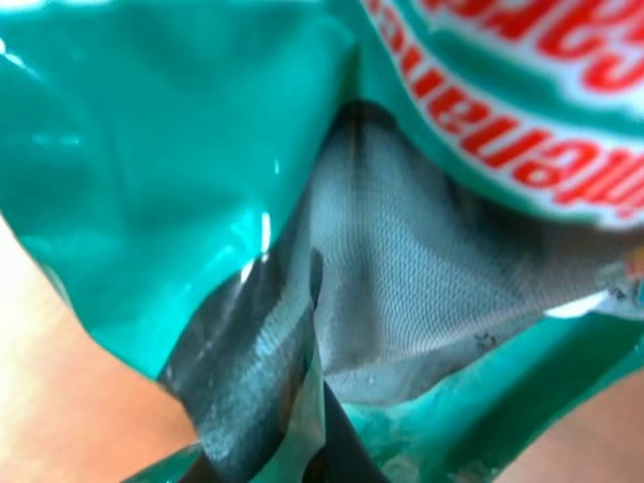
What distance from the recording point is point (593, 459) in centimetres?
24.9

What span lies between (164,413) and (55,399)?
0.170 feet

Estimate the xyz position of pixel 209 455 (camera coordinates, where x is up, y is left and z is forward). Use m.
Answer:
(-0.031, 0.016, 0.061)

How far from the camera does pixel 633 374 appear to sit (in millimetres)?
254

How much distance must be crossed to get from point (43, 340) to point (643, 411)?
1.047 ft

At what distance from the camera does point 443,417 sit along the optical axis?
0.728 feet

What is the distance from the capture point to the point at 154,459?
20.5 cm

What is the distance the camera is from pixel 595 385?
247 mm

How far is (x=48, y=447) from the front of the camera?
0.20m

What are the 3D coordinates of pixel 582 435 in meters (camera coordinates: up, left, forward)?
(-0.106, -0.141, 0.248)

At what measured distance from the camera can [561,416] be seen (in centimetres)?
24.5

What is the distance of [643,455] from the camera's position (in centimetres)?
25.4

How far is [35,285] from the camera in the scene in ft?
0.64

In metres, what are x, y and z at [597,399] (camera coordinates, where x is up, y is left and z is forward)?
(-0.086, -0.150, 0.250)
